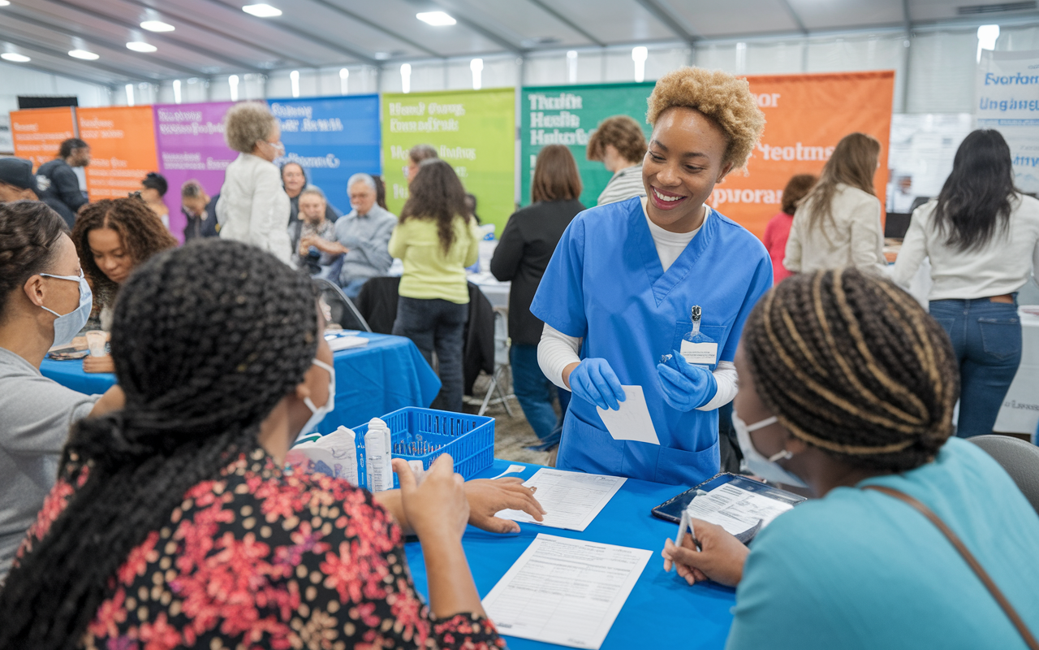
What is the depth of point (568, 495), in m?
1.49
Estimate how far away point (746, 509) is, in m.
1.41
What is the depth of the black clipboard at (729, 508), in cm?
147.0
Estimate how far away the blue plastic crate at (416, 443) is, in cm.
166.9
